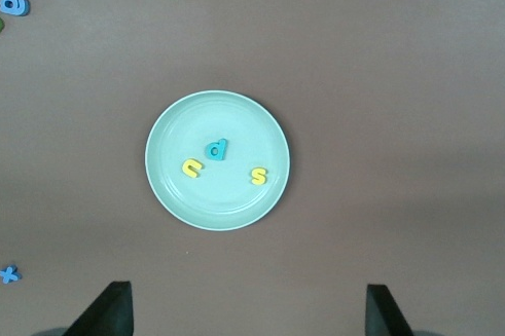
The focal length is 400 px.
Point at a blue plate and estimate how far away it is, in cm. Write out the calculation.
Pixel: (216, 131)
Opposite edges: (145, 160), (289, 160)
Size in the image = 289 − 145 = 144 px
Real size ≈ 19.9 cm
Distance = focal length × real size ÷ size in the image = 400 × 19.9 ÷ 144 = 55.3 cm
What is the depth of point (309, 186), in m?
0.578
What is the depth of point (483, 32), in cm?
53.3
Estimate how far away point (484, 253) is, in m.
0.593
